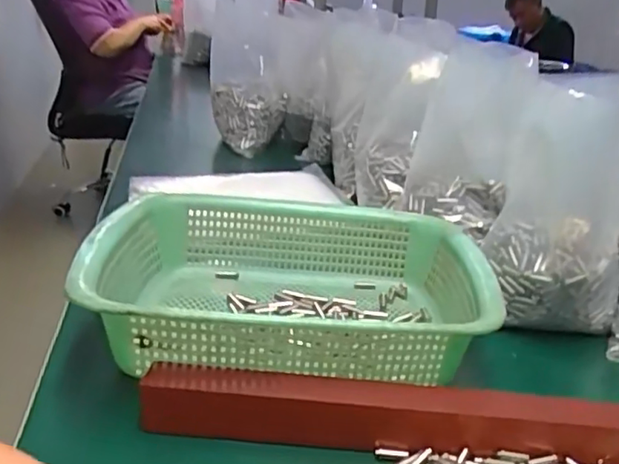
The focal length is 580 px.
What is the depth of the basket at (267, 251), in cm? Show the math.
Opposite edges: (64, 283), (502, 292)
True span: about 35.8 cm
Apparent span = sqrt((502 - 64)^2 + (292 - 283)^2) = 438 px
Depth = focal length * true span / apparent span = 580 * 35.8 / 438 = 47.4 cm
